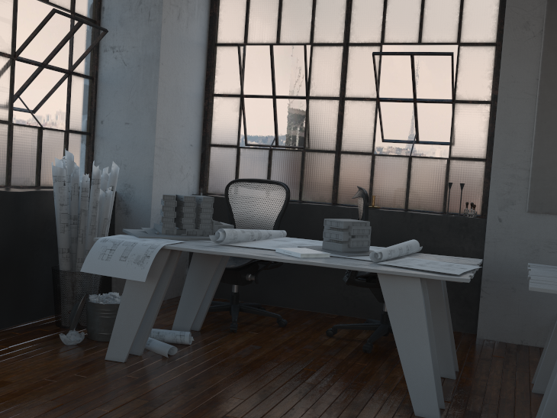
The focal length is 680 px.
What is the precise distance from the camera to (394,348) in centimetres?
458

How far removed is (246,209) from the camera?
210 inches

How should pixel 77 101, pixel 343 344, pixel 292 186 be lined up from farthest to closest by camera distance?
1. pixel 292 186
2. pixel 77 101
3. pixel 343 344

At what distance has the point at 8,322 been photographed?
443cm

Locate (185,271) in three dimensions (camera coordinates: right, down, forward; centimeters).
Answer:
(-83, 56, 605)

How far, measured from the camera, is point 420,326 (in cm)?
324

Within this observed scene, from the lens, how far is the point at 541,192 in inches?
193

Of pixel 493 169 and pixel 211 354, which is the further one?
pixel 493 169

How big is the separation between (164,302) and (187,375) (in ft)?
6.69

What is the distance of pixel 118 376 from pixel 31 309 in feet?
4.54

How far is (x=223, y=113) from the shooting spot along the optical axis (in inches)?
240

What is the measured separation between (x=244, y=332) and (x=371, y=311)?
126cm

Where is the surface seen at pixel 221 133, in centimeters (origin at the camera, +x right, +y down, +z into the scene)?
(-51, -68, 611)

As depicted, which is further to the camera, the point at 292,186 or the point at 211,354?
the point at 292,186

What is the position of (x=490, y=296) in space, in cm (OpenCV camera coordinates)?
(159, 65, 504)

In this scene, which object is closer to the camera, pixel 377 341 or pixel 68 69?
pixel 377 341

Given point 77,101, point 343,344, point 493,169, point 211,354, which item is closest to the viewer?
point 211,354

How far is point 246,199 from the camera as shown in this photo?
5.34 metres

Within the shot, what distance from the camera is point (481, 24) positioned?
210 inches

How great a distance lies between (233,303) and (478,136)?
7.64 feet

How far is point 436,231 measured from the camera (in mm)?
5326

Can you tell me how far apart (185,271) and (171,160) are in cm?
104

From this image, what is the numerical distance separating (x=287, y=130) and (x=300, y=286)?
1.39m
